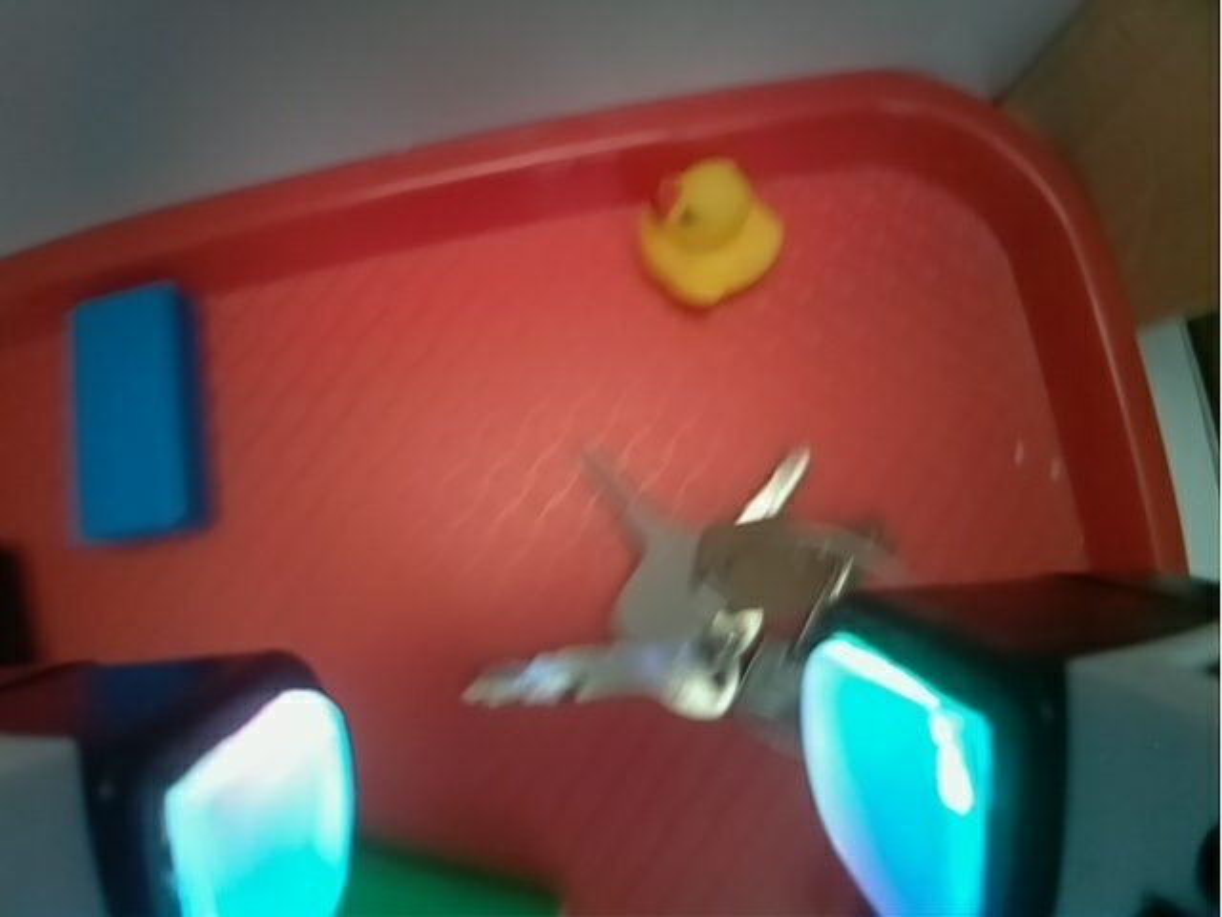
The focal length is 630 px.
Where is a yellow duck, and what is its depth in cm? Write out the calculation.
Position in the image: (711, 239)
Edges: (662, 180), (746, 287)
Apparent size = √((746 − 662)² + (287 − 180)²) = 136 px
True size ≈ 3.2 cm
Distance from the camera = focal length × true size ÷ apparent size = 630 × 3.2 ÷ 136 = 14.8 cm
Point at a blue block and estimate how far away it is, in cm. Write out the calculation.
Position in the image: (138, 386)
Edges: (72, 416), (202, 410)
Apparent size = √((202 − 72)² + (416 − 410)²) = 130 px
True size ≈ 3.2 cm
Distance from the camera = focal length × true size ÷ apparent size = 630 × 3.2 ÷ 130 = 15.5 cm
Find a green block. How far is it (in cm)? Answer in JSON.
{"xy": [396, 883], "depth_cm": 13.4}
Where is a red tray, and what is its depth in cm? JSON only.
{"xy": [434, 319], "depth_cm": 16.0}
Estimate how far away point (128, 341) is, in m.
0.150
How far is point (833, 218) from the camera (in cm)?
16.3
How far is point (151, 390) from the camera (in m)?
0.148
